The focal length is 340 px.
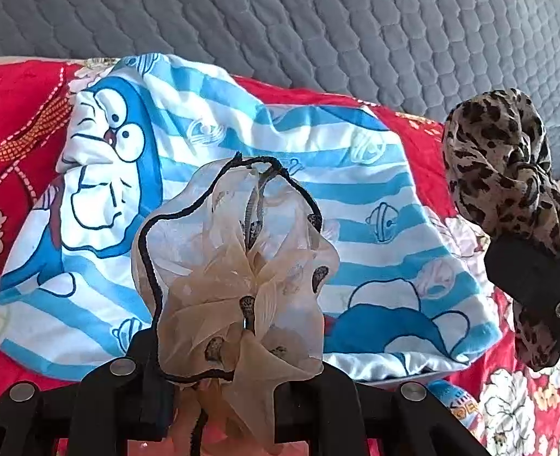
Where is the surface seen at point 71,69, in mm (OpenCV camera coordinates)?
(-255, -202, 329)

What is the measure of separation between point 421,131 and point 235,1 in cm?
34.3

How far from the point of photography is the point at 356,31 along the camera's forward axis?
0.488 metres

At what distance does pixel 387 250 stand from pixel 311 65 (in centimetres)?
36.1

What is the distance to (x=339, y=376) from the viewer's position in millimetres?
80

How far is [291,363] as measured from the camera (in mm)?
81

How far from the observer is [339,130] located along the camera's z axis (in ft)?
0.943

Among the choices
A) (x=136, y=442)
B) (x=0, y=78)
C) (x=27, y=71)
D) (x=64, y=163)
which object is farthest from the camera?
(x=27, y=71)

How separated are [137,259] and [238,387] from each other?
4.5cm

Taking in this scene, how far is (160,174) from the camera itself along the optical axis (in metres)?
0.278

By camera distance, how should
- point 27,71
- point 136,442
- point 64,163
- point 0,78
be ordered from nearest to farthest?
point 136,442 < point 64,163 < point 0,78 < point 27,71

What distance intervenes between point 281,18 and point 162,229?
0.484m

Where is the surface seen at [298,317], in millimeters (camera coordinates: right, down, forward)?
(5, 23, 85)

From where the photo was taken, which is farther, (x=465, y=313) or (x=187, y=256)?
(x=465, y=313)

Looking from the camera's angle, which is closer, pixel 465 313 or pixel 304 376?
pixel 304 376

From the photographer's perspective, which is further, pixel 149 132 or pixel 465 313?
pixel 149 132

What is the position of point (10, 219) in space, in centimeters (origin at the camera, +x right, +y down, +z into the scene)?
(-19.6, -0.4, 18.9)

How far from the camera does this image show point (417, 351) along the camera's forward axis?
0.212 meters

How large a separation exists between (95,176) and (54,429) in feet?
0.573

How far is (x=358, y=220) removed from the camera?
0.308 meters

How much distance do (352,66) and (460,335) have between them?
18.79 inches

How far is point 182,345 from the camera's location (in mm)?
77

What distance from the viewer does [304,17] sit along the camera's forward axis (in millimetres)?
455
